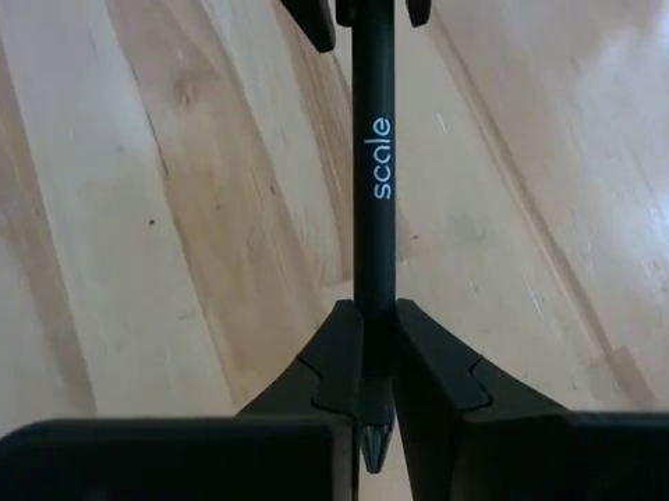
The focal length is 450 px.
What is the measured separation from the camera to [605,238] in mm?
195

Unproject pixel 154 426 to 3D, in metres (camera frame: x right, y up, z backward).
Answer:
(-0.014, -0.014, -0.035)

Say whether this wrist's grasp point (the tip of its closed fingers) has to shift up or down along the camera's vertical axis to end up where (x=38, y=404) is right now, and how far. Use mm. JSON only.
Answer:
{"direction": "down", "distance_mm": 35}

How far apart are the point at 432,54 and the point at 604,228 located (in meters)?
0.110

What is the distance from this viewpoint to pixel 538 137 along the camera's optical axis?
0.204m

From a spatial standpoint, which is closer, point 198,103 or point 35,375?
point 35,375

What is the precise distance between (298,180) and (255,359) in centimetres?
7.3

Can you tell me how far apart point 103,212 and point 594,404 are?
0.207 meters

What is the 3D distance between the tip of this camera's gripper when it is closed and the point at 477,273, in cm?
8.9

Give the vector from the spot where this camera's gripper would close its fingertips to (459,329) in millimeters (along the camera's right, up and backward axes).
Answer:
(37, -13, -69)

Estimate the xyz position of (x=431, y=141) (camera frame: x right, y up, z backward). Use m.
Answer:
(0.042, 0.048, -0.197)

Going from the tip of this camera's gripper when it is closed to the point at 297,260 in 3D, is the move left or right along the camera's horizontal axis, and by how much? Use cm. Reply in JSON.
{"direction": "left", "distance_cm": 2.6}

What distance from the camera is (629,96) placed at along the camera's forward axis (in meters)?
0.215

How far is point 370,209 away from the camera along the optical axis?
0.096 metres

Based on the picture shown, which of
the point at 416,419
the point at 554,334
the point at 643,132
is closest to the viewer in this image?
the point at 416,419

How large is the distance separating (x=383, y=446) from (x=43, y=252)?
0.471ft

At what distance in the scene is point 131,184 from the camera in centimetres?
17.7

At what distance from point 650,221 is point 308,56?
170 millimetres

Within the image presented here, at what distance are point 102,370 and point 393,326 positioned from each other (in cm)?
11.9

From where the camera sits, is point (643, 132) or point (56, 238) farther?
point (643, 132)

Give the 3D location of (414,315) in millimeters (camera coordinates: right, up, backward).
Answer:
(17, -14, -95)

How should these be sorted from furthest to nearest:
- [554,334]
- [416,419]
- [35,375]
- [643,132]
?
[643,132], [554,334], [35,375], [416,419]

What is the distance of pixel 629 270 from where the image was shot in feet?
0.634

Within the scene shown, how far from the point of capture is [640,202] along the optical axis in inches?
7.95

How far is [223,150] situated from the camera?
18.5cm

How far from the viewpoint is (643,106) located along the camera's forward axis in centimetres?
21.5
